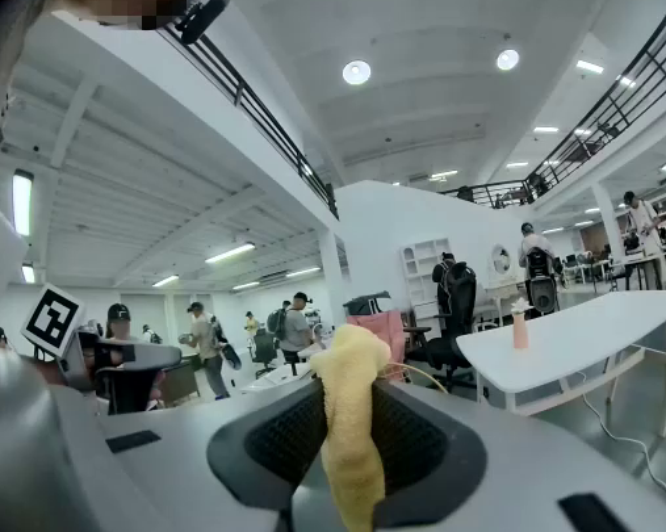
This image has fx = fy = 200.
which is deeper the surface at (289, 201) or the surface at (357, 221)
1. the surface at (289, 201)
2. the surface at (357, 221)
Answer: 2. the surface at (357, 221)
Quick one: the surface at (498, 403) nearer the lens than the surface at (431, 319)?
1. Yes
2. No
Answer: 1. Yes
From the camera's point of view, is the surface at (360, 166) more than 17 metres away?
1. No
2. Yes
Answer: 1. No
